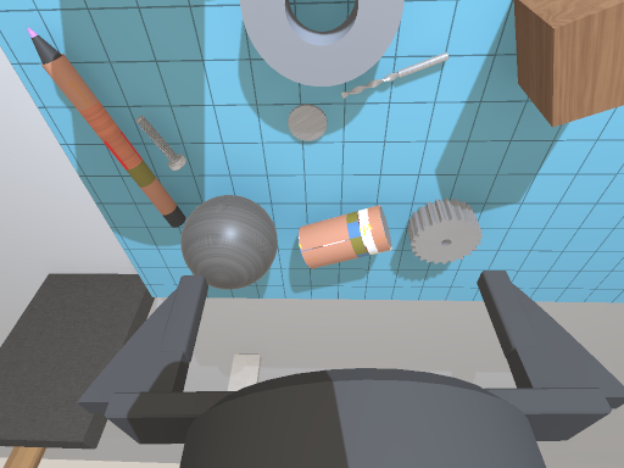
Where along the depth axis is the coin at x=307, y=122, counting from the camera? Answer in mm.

It's about 220mm away.

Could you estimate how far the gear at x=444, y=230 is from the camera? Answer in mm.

Depth: 256mm.

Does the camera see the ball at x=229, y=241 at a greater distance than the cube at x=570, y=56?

Yep.

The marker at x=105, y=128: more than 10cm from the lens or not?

Yep.

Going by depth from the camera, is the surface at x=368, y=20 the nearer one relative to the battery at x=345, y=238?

Yep.

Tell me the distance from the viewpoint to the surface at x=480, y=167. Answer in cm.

I'd estimate 24.2cm.

